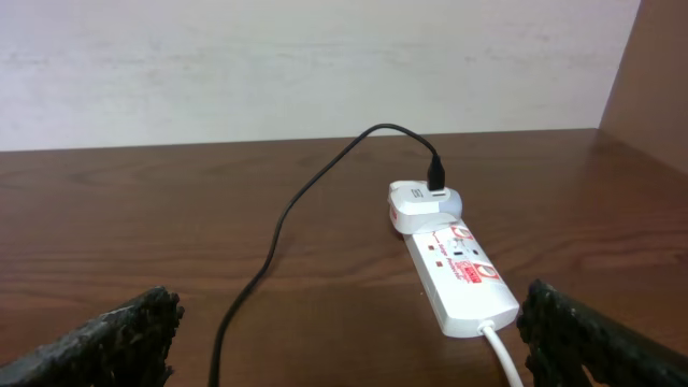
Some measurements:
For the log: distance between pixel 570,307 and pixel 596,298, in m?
About 0.302 metres
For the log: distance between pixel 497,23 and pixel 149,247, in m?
About 0.589 metres
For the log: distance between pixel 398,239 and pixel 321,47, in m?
About 0.336 metres
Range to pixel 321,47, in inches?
About 21.5 inches
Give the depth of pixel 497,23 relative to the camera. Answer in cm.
About 55.2 centimetres
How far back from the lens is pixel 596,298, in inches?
About 12.2 inches
